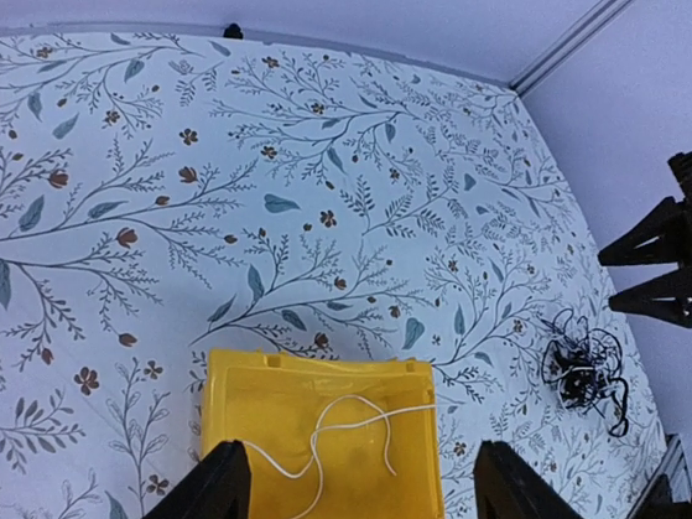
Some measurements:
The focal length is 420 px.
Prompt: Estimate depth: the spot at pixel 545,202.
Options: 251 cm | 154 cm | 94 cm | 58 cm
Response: 58 cm

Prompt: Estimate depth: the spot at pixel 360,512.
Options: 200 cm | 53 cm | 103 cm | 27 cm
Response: 27 cm

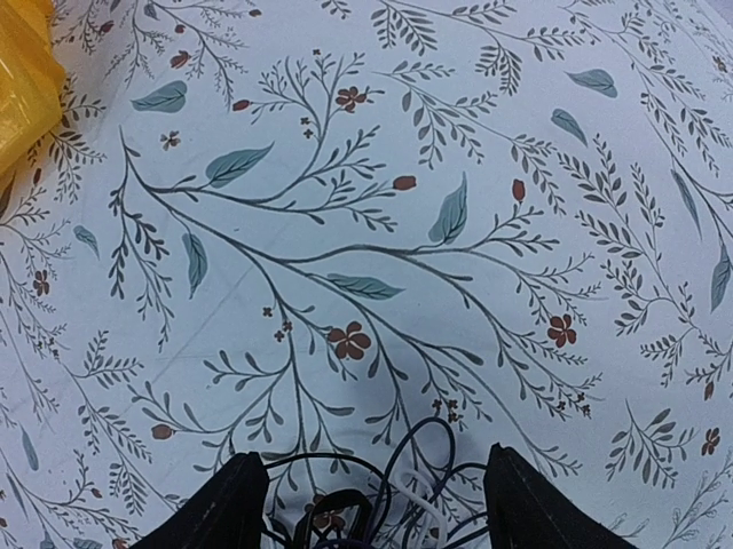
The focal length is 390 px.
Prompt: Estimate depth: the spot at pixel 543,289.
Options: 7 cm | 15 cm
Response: 15 cm

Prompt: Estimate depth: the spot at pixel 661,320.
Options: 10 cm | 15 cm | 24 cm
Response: 15 cm

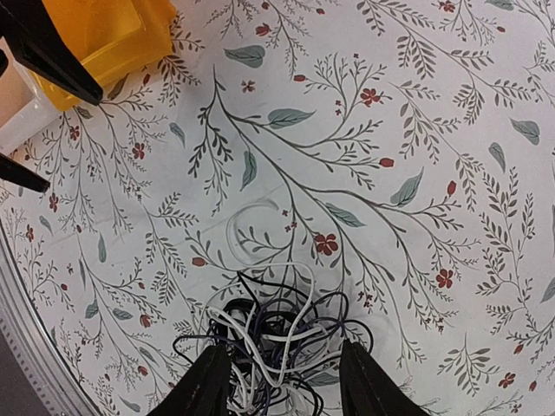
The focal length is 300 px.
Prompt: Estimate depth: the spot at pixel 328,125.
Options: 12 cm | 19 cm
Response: 19 cm

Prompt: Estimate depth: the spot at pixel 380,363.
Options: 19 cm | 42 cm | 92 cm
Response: 19 cm

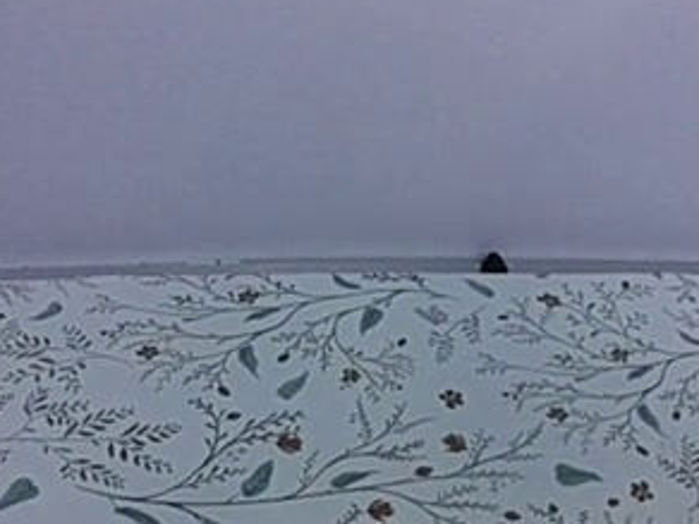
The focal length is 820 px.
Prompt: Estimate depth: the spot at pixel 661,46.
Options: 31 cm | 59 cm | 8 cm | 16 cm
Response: 59 cm

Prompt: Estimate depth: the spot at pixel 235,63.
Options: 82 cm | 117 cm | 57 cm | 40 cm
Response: 57 cm

